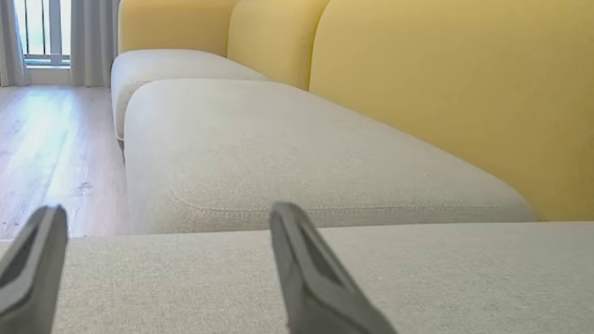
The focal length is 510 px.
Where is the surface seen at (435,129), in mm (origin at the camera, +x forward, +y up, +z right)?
(1148, 77, 272)

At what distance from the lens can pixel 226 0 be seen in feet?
9.18

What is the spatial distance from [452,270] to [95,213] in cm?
119.6

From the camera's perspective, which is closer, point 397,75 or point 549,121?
point 549,121

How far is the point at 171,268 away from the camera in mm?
404

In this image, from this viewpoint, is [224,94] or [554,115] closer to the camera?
[554,115]

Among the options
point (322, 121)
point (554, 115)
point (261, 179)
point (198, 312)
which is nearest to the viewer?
point (198, 312)

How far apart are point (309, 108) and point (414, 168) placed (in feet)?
1.52

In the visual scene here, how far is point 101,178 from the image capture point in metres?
1.69

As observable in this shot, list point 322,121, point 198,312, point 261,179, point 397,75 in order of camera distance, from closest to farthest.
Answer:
point 198,312, point 261,179, point 322,121, point 397,75

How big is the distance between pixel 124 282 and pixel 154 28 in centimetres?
259.7

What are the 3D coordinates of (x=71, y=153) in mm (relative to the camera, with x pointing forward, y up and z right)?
(1943, 59, -901)

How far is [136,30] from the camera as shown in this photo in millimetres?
2726

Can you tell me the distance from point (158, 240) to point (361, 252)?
0.597ft

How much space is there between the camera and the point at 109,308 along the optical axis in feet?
1.10

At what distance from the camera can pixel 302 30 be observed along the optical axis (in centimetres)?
184.9

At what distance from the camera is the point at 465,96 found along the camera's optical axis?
107.2cm

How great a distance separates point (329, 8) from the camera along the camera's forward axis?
5.625ft

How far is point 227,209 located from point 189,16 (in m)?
2.31

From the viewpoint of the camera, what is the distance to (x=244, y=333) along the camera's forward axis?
0.33 meters

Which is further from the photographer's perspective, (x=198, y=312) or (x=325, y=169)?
(x=325, y=169)

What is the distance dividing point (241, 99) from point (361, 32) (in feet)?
1.40

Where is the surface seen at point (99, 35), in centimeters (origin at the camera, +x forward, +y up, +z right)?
(344.3, 94.7, -138.0)
